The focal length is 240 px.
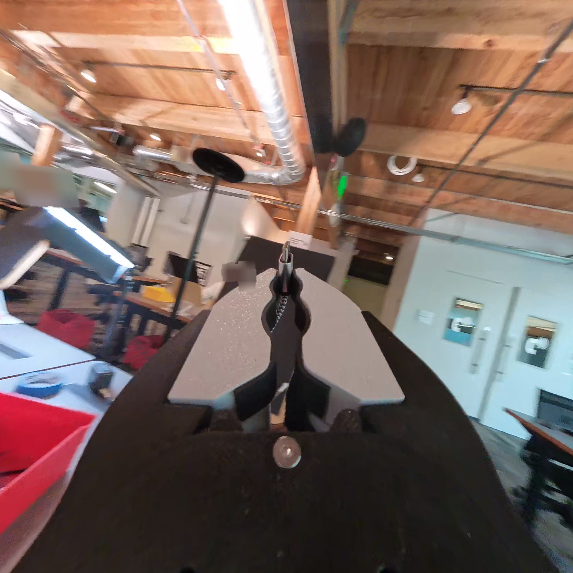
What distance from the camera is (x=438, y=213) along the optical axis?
4413 millimetres

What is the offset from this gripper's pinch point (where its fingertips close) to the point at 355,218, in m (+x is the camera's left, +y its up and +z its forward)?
(-1.285, 1.254, 4.344)

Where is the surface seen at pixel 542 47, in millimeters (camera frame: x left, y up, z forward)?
(-1674, 1565, 1572)

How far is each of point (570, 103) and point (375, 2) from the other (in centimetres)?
192.0

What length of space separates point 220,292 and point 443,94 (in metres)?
3.056

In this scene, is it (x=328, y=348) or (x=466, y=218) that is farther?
(x=466, y=218)

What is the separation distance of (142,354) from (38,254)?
159.4 centimetres

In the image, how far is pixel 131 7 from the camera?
2342mm

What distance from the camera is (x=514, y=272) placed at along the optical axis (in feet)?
13.401

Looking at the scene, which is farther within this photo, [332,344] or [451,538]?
[332,344]

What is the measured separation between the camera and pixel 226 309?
9.5 centimetres

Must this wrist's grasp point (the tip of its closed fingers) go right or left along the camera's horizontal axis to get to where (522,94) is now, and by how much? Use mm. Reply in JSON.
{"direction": "right", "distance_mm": 2102}

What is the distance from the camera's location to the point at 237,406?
0.067 meters

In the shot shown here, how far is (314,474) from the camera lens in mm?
47

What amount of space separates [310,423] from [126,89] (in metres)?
5.358

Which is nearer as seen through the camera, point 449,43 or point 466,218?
point 449,43

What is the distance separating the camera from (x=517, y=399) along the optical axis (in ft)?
12.907

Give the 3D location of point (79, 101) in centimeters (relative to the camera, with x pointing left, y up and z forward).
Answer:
(348.1, 311.4, 404.3)

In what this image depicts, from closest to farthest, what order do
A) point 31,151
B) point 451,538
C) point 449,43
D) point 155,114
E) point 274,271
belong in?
1. point 451,538
2. point 274,271
3. point 449,43
4. point 155,114
5. point 31,151

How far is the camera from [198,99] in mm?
3453

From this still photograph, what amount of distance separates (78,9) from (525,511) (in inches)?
234.73

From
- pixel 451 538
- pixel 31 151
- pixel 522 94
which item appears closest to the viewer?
pixel 451 538

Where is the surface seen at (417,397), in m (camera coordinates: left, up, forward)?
(-0.035, -0.030, 0.065)

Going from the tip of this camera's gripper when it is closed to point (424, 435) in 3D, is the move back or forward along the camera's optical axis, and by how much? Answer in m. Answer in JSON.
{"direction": "back", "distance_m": 0.088}

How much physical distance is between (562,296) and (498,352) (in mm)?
1333

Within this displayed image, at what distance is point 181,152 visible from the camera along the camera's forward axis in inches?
151.65

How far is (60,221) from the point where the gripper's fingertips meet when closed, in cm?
91.3
